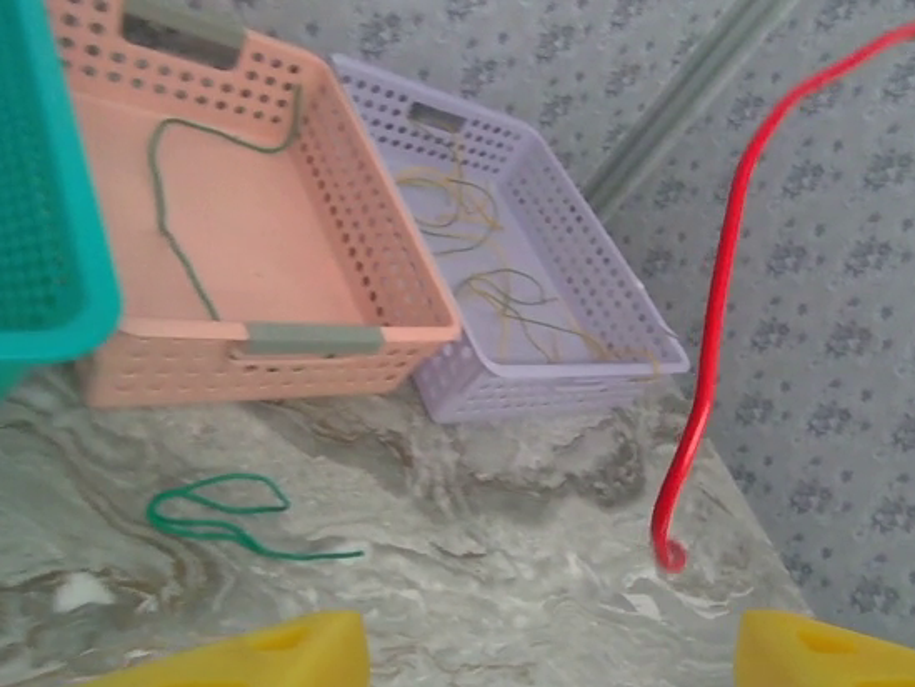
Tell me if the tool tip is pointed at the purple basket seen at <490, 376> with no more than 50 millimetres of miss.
No.
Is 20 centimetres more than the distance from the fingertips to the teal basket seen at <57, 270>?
No.
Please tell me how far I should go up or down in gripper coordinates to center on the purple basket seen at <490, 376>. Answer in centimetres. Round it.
Shift 10 centimetres down.
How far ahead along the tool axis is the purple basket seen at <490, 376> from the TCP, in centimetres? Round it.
Roughly 33 centimetres ahead of the tips.
